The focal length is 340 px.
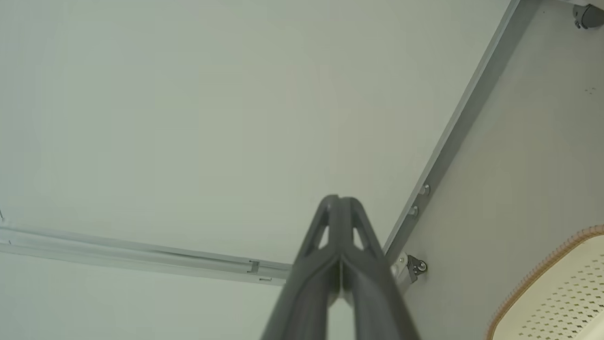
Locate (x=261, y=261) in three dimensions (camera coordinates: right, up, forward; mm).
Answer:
(-134, -306, 1121)

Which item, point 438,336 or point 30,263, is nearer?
point 438,336

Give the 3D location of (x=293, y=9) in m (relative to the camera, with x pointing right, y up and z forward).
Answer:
(-0.016, 0.338, 0.713)

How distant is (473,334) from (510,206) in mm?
301

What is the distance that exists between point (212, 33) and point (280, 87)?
182mm

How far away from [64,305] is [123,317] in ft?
0.482

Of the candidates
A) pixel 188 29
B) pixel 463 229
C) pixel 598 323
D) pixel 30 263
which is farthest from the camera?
pixel 30 263

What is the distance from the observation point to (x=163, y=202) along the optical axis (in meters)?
0.989

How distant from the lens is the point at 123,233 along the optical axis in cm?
105.0

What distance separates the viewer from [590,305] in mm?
425

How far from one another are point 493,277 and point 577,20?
52.5cm

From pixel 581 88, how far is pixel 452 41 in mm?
280

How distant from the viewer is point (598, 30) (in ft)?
1.784

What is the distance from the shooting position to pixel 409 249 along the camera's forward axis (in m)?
1.072

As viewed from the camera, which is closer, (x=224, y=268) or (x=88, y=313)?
(x=88, y=313)

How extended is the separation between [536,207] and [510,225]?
7.2 cm

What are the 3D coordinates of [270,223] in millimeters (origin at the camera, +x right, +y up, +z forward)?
(-95, -166, 1040)

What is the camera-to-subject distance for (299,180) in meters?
0.951

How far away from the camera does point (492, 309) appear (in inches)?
26.41

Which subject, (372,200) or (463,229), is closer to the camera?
(463,229)

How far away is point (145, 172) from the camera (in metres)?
0.933

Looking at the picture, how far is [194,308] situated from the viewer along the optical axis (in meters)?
0.902

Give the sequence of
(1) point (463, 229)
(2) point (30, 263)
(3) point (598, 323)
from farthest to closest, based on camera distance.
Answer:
1. (2) point (30, 263)
2. (1) point (463, 229)
3. (3) point (598, 323)
